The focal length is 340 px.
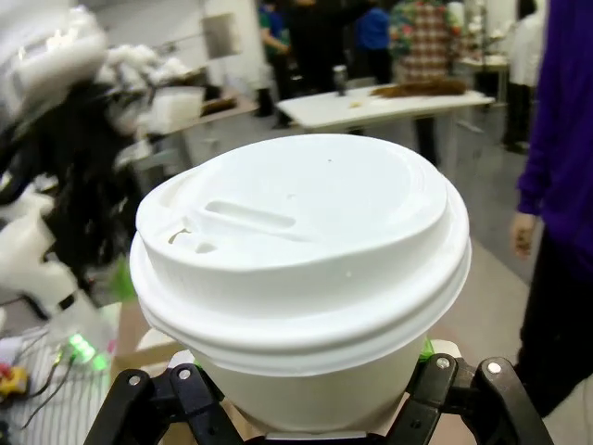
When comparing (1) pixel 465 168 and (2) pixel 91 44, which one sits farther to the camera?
(1) pixel 465 168

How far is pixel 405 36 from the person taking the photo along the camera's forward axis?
2018mm

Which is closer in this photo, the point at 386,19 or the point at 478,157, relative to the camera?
the point at 478,157

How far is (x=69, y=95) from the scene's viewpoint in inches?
7.20

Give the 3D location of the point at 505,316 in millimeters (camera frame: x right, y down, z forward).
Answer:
(1064, 440, 1452)

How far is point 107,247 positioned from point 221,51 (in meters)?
6.352

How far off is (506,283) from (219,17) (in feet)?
19.821

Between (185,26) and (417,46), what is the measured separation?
4.786m

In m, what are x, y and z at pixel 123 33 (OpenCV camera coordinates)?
(-3.090, -3.511, 4.773)

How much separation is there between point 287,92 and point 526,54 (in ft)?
9.775

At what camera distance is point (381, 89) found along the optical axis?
193.7 centimetres

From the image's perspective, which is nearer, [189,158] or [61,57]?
[61,57]

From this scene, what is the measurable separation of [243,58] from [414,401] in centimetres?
656.4

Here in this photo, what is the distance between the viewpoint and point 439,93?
5.756ft

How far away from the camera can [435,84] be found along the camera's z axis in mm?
1754

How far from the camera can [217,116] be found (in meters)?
1.889

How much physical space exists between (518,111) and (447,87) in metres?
1.974

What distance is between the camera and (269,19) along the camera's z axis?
3.649 metres

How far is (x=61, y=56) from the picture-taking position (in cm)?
15.3

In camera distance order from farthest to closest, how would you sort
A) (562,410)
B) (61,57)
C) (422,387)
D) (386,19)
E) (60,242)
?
(386,19)
(562,410)
(60,242)
(61,57)
(422,387)

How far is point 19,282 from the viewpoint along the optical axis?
0.538m

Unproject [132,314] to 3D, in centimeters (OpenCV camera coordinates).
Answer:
(-35.0, 18.2, 65.3)

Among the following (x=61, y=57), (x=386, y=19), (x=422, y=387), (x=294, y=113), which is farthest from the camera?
(x=386, y=19)
